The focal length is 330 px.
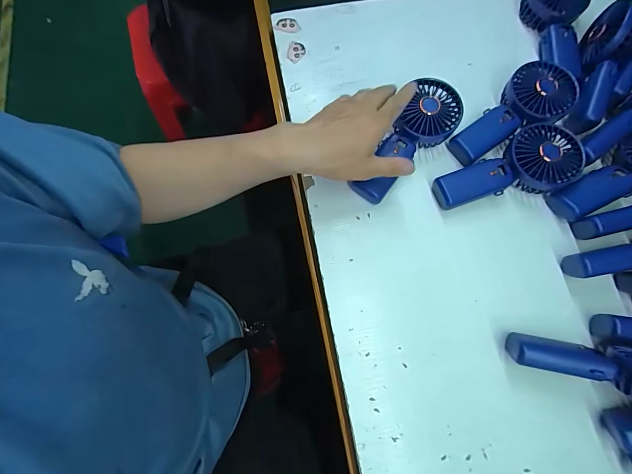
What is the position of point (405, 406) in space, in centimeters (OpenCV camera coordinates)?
(10.0, 18.9, 36.6)

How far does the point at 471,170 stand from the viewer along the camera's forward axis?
41.5 cm

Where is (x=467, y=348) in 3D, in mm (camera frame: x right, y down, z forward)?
(177, 130, 383)

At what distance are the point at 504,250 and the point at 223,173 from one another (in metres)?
0.356

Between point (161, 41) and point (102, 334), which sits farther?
point (161, 41)

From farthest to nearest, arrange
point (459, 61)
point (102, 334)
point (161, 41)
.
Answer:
point (161, 41), point (459, 61), point (102, 334)

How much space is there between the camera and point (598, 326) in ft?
1.271

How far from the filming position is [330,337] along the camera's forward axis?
39.4 cm

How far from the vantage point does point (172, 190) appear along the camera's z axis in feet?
1.166

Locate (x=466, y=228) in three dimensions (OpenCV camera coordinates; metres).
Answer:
(0.197, -0.011, 0.428)

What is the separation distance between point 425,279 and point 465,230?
8.7 cm

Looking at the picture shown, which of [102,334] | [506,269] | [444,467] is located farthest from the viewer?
[506,269]

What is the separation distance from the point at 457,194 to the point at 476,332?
169 mm

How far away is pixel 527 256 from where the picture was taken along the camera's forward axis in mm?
418

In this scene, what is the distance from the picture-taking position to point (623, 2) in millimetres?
440

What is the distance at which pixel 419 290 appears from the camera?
402 mm

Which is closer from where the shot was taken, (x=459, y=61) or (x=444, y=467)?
(x=444, y=467)

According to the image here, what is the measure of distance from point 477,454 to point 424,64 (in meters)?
0.515

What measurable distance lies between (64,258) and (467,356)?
409mm

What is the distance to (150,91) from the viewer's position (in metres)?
0.874

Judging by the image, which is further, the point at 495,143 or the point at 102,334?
the point at 495,143

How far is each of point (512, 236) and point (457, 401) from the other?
0.217 m

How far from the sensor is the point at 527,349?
34.8cm
